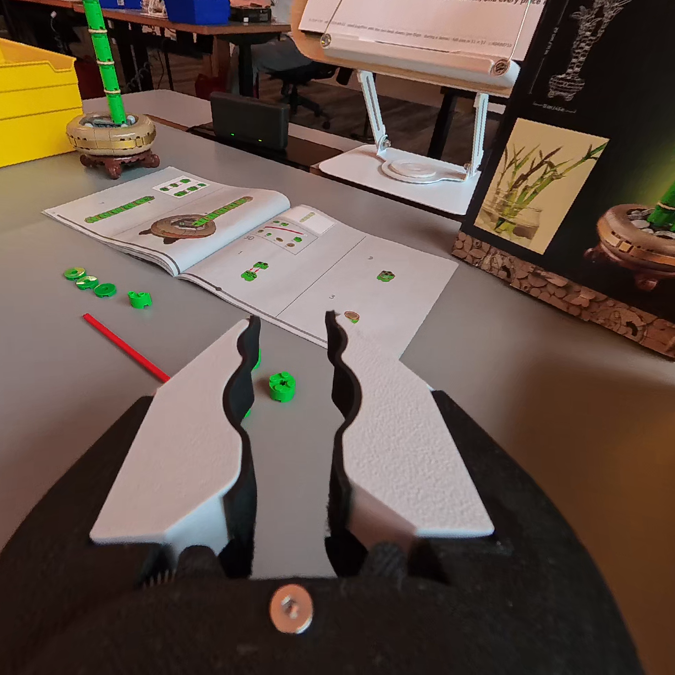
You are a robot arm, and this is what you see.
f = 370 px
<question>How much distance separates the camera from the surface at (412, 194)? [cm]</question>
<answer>48.3</answer>
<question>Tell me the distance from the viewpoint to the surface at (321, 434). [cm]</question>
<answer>21.0</answer>
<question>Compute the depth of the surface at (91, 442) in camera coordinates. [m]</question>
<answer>0.184</answer>
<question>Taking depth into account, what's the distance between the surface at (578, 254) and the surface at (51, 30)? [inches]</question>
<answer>163.0</answer>
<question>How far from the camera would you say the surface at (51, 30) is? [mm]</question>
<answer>2725</answer>
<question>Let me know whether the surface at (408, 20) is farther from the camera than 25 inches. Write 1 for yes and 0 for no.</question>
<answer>0</answer>
